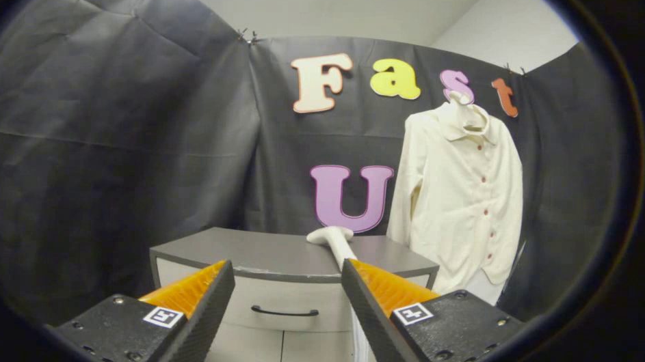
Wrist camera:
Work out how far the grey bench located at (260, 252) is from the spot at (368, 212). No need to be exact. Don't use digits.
fifty-two centimetres
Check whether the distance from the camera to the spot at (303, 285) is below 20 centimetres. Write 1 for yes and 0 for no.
0
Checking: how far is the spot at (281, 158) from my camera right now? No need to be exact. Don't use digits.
eighty-five centimetres
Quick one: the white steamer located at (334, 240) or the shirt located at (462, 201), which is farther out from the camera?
the shirt
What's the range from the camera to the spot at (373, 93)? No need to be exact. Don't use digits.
eighty-seven centimetres
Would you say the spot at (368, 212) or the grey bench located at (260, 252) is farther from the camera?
the spot at (368, 212)
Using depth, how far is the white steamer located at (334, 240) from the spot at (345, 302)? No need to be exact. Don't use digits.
fourteen centimetres
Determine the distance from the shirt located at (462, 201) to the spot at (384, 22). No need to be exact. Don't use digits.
two hundred fifty-one centimetres
